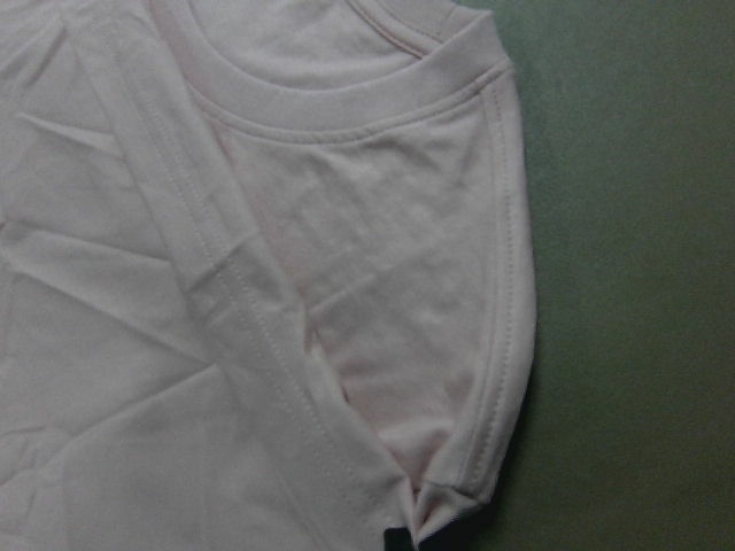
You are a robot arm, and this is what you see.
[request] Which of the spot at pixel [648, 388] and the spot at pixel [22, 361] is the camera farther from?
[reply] spot at pixel [22, 361]
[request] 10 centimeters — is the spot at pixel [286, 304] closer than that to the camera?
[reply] No
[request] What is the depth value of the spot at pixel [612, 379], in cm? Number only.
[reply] 15.6
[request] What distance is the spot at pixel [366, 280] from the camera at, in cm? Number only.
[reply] 17.6
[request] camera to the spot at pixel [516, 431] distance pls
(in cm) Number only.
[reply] 15.8
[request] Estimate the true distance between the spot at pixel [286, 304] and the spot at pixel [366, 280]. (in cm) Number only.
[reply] 2.8
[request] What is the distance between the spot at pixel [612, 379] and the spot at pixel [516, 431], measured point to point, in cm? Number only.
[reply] 3.2
